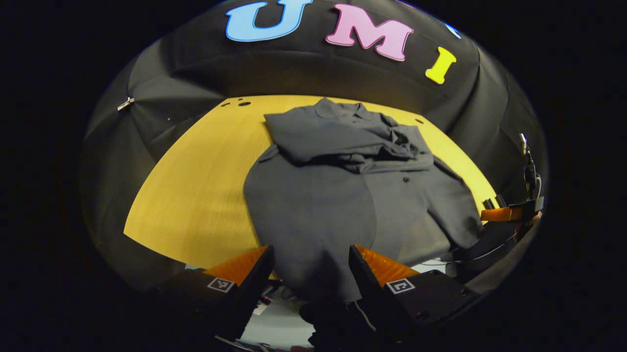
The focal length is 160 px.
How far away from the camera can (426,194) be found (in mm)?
256

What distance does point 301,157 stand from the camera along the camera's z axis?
280 mm

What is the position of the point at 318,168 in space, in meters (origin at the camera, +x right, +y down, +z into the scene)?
(0.010, -0.022, 0.285)

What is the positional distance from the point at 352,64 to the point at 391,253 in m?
0.733

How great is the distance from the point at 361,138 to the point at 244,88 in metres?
0.632

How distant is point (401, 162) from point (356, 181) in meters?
0.116

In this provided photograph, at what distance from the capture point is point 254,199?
226 millimetres

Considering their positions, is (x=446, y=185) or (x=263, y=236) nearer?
(x=263, y=236)

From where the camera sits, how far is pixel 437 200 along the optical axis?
0.242 metres

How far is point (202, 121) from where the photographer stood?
1.380 feet

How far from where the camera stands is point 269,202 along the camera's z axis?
22.6 cm

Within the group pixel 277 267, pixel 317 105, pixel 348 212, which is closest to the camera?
pixel 277 267

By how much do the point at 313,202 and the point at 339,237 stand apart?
71mm

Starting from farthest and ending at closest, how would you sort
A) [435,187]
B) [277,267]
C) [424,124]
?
1. [424,124]
2. [435,187]
3. [277,267]

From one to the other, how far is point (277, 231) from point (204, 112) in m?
0.786

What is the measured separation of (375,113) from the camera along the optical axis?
21.10 inches

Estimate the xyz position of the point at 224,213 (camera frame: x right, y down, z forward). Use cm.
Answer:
(-13.5, 5.9, 20.4)

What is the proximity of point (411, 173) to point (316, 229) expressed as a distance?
0.819 feet

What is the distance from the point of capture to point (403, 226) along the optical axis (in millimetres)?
210

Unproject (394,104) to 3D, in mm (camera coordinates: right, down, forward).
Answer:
(435, -459, 674)

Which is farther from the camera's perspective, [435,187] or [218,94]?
[218,94]

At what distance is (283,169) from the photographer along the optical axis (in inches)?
10.93

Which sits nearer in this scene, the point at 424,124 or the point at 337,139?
the point at 337,139
